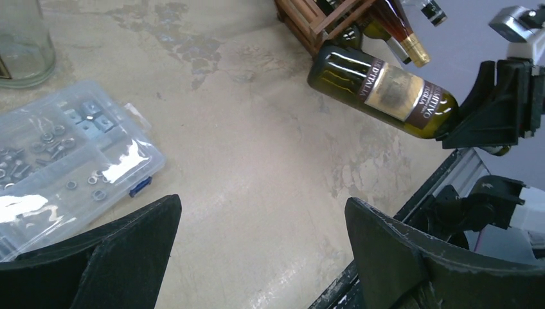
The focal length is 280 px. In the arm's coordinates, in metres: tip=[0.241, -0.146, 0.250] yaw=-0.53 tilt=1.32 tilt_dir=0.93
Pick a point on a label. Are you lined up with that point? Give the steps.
Label: pixel (396, 93)
Spot straight below the gripper: (186, 252)
Offset right in the image ≈ 0.208 m
Offset up in the image ≈ 0.189 m
Image right, in the arm's axes = (cos(yaw), sin(yaw)) = (cos(-0.53), sin(-0.53)) = (0.863, -0.506)
Image up, in the arm's axes = (-sin(yaw), cos(yaw)) = (0.506, 0.863)
Move = offset right × image right + offset up × image up = 0.208 × (0.863, -0.506) + 0.189 × (0.506, 0.863) = (0.275, 0.058) m
Goal = tip + move = (0.241, -0.146) + (0.275, 0.058) = (0.516, -0.088) m
Distance to move = √(0.275² + 0.058²) = 0.281 m
Lined up (within 0.02 m)? 0.281 ≥ 0.02, so no
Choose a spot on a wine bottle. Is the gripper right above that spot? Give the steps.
Wine bottle: pixel (377, 88)
Spot straight below the gripper: (186, 252)
Offset right in the image ≈ 0.186 m
Offset up in the image ≈ 0.195 m
Image right, in the arm's axes = (cos(yaw), sin(yaw)) = (cos(-0.53), sin(-0.53)) = (0.863, -0.506)
Image up, in the arm's axes = (-sin(yaw), cos(yaw)) = (0.506, 0.863)
Move = offset right × image right + offset up × image up = 0.186 × (0.863, -0.506) + 0.195 × (0.506, 0.863) = (0.259, 0.074) m
Goal = tip + move = (0.241, -0.146) + (0.259, 0.074) = (0.500, -0.072) m
Distance to move = √(0.259² + 0.074²) = 0.269 m
Lined up (within 0.02 m)? 0.269 ≥ 0.02, so no
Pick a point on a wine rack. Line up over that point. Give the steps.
Wine rack: pixel (315, 27)
Spot straight below the gripper: (186, 252)
Offset right in the image ≈ 0.099 m
Offset up in the image ≈ 0.270 m
Image right, in the arm's axes = (cos(yaw), sin(yaw)) = (cos(-0.53), sin(-0.53)) = (0.863, -0.506)
Image up, in the arm's axes = (-sin(yaw), cos(yaw)) = (0.506, 0.863)
Move = offset right × image right + offset up × image up = 0.099 × (0.863, -0.506) + 0.270 × (0.506, 0.863) = (0.222, 0.183) m
Goal = tip + move = (0.241, -0.146) + (0.222, 0.183) = (0.463, 0.037) m
Distance to move = √(0.222² + 0.183²) = 0.288 m
Lined up before moving (within 0.02 m)? 0.288 ≥ 0.02, so no
